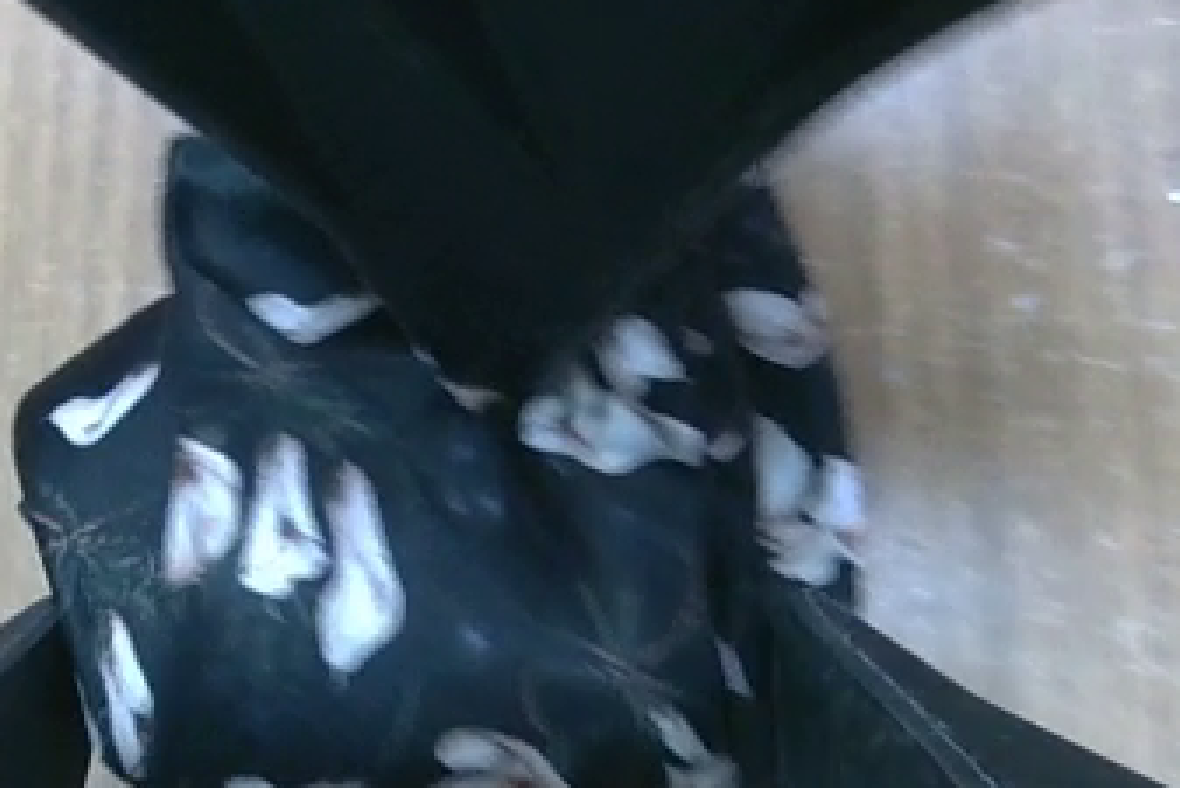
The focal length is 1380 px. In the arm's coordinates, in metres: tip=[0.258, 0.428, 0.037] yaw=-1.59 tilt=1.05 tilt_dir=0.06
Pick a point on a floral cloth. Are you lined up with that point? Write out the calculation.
Floral cloth: at (425, 628)
Spot straight below the gripper: (429, 626)
Gap right in the picture ≈ 0.003 m
Gap up in the picture ≈ -0.001 m
Picture right, in the arm's axes = (cos(yaw), sin(yaw)) = (cos(-1.59), sin(-1.59)) = (-0.019, -1.000)
Picture up, in the arm's axes = (-sin(yaw), cos(yaw)) = (1.000, -0.019)
Move = gap right × picture right + gap up × picture up = 0.003 × (-0.019, -1.000) + (-0.001) × (1.000, -0.019) = (-0.001, -0.003) m
Goal = tip + move = (0.258, 0.428) + (-0.001, -0.003) = (0.257, 0.425) m
Distance to move = √((-0.001)² + (-0.003)²) = 0.003 m
Lined up (within 0.02 m)? 0.003 < 0.02, so yes
